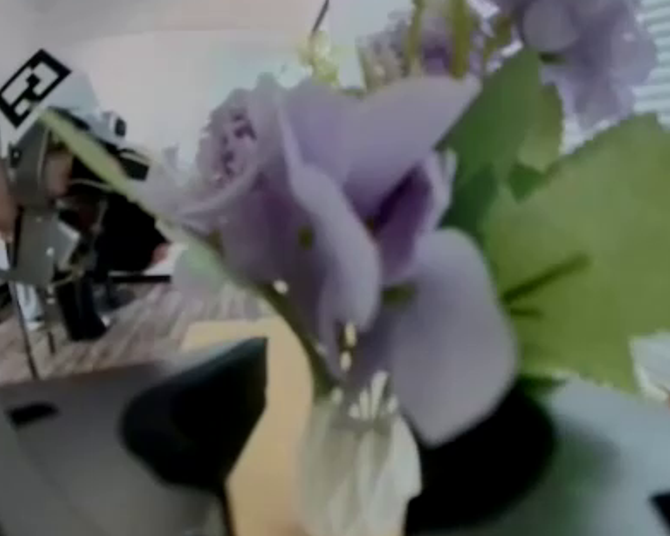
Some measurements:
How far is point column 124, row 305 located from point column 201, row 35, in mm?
They're about 2612mm apart.
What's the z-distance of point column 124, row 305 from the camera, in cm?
That's 181.7cm.
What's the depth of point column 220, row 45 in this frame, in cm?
Depth: 172.9cm.
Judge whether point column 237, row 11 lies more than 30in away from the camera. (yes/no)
Yes.
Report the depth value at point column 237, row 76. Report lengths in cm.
It's 187.8cm away.
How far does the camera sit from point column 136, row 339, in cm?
Point column 136, row 339 sits about 146.2cm away.
